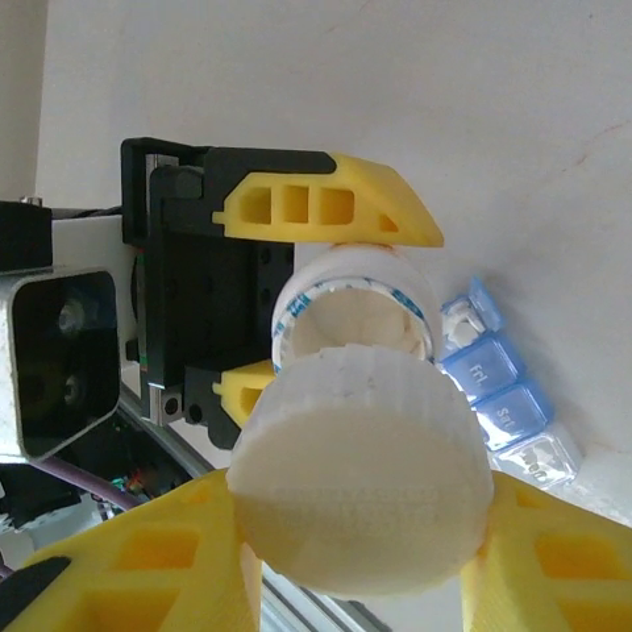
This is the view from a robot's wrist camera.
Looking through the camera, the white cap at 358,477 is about 7 cm away.
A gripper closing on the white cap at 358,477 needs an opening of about 4 cm.
